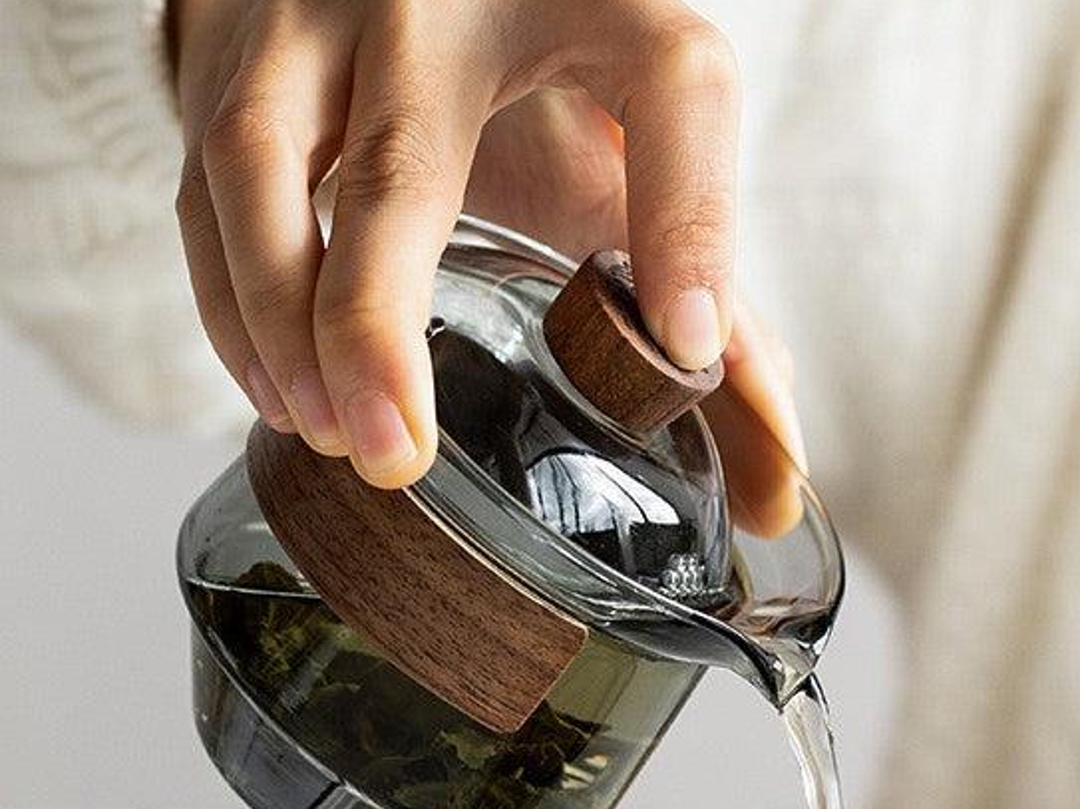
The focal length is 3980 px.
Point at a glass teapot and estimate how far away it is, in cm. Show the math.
Position in the image: (494, 583)
Endpoints: (231, 780), (715, 386)
Size in pixels = sqrt((715 - 231)**2 + (780 - 386)**2) = 624 px
Real size ~ 10.5 cm
Distance from the camera = focal length * real size / size in pixels = 3980 * 10.5 / 624 = 67.0 cm
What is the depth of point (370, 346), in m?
0.638
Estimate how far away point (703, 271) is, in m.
0.678
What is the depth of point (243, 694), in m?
0.691
